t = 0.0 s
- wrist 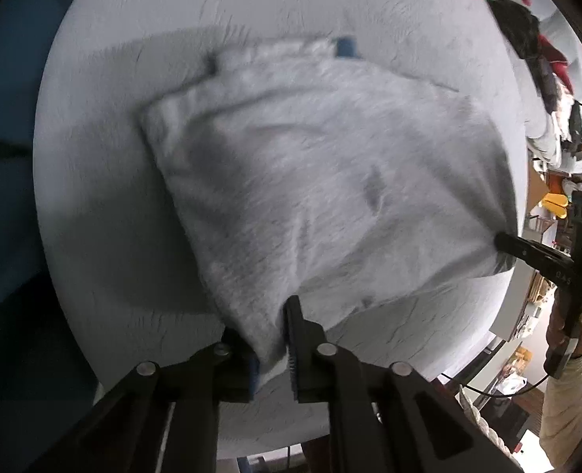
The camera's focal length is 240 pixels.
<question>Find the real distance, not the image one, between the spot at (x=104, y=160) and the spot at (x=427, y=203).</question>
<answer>8.3 in</answer>
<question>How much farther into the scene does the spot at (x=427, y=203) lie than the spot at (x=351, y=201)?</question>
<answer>0.9 in</answer>
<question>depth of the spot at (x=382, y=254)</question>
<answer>5.9 in</answer>
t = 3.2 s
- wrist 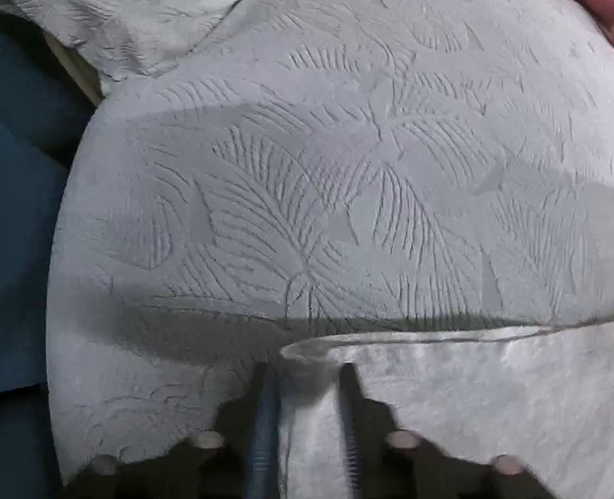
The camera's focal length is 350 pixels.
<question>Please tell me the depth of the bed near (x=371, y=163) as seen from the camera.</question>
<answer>6.4 in</answer>
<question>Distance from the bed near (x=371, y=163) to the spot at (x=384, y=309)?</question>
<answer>2.7 in</answer>
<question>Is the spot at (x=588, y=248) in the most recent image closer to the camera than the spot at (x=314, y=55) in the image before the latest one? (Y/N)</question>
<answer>N</answer>
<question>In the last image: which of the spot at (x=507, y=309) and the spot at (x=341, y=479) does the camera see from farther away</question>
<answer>the spot at (x=507, y=309)</answer>
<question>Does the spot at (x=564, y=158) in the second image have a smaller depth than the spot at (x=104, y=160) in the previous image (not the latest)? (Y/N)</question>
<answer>N</answer>
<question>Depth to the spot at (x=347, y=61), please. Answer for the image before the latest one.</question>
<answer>4.5 in</answer>
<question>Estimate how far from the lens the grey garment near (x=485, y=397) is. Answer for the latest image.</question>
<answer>5.4 in</answer>
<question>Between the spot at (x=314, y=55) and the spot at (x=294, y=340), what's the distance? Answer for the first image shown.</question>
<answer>5.7 in</answer>
